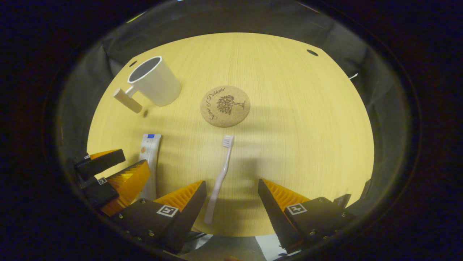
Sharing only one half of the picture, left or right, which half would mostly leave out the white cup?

right

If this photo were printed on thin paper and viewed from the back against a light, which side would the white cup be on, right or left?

right

